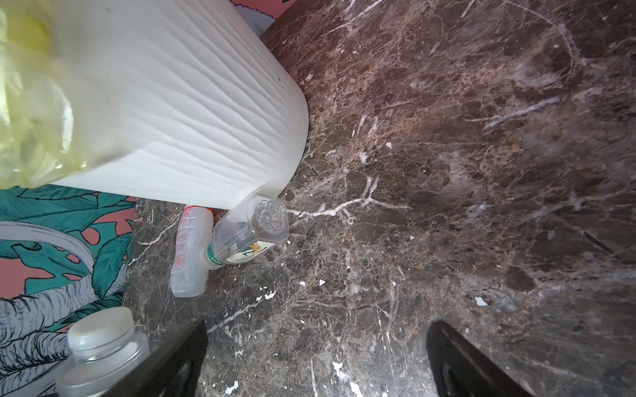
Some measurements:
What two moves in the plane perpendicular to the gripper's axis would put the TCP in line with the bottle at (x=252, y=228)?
It's 0.073 metres left and 0.050 metres down.
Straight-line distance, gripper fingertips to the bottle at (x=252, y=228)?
I'd put it at 0.178 metres.
